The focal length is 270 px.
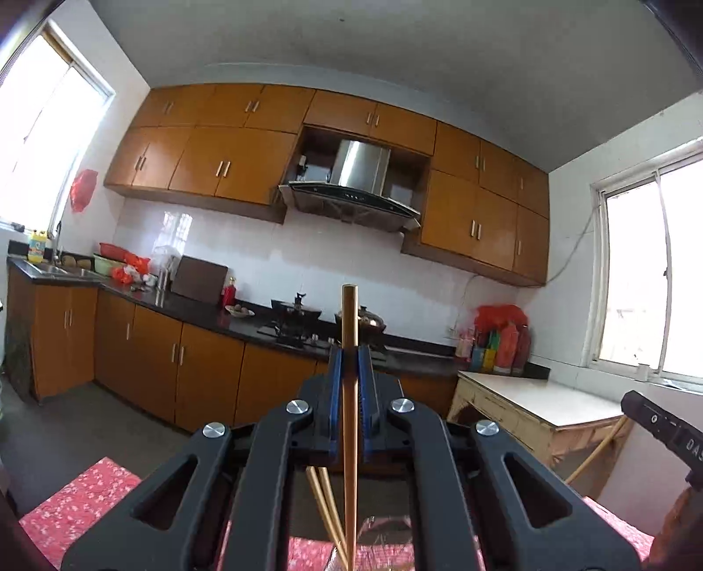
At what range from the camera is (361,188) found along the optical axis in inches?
62.07

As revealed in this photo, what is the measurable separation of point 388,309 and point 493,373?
2.769 ft

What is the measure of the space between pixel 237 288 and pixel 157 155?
1.185m

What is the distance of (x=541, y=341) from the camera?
5.145ft

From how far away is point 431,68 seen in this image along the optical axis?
1319mm

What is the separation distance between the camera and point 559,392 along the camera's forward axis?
0.985 meters

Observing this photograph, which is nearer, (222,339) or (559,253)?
(222,339)

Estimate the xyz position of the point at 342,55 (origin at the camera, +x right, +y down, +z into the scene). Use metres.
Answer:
(-0.056, -1.599, 1.381)

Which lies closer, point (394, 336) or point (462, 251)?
point (462, 251)

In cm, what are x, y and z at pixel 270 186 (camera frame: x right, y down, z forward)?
(-47.1, -58.4, 147.2)

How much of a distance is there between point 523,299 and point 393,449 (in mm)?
2293

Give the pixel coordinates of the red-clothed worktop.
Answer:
(88, 496)

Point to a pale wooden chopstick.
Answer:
[349, 395]

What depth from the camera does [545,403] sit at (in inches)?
31.31

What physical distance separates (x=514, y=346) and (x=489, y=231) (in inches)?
30.98

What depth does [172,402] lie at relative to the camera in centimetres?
117.6

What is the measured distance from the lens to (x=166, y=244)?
1.738m

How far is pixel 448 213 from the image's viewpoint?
1.564 metres

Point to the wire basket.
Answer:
[387, 527]
